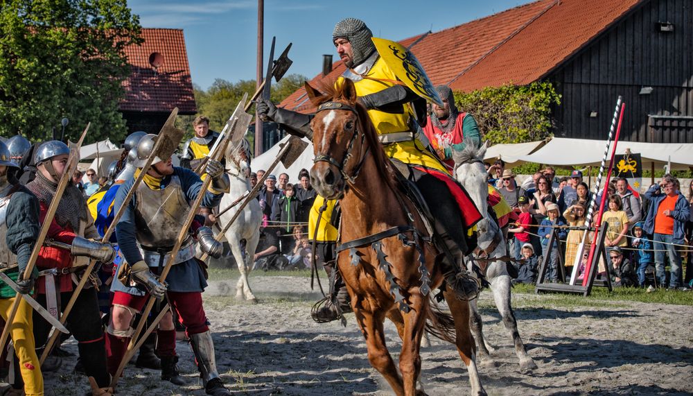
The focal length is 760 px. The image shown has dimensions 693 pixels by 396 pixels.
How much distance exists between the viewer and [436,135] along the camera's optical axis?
287 inches

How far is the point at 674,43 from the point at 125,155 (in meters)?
25.3

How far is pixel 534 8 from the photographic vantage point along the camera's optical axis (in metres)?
31.2

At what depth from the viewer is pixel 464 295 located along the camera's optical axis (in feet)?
17.6

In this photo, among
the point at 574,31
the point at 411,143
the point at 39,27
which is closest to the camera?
the point at 411,143

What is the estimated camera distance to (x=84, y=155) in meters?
19.3

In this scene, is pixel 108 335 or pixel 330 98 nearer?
pixel 330 98

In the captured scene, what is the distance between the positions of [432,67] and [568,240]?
20.2 meters

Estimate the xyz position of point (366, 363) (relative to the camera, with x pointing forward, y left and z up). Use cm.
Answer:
(719, -19, -157)

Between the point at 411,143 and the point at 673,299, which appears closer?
the point at 411,143

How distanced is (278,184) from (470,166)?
1212 cm

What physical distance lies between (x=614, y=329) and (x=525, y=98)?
16.1 m

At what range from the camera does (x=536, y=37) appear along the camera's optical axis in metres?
28.3

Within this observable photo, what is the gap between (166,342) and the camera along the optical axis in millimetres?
6375

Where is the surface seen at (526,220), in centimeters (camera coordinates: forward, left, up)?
(1342, -319, -39)

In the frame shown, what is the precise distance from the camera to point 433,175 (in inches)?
215

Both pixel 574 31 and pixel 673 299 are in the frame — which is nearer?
pixel 673 299

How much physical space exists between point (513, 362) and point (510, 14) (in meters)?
27.4

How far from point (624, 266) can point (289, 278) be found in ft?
20.0

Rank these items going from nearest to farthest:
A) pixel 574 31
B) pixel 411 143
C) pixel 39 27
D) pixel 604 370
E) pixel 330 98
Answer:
pixel 330 98 < pixel 411 143 < pixel 604 370 < pixel 574 31 < pixel 39 27

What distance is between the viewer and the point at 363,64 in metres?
5.54

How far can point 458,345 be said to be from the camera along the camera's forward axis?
19.0 ft

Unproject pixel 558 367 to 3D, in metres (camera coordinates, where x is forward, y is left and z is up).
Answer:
(6.95, -1.94, -1.55)
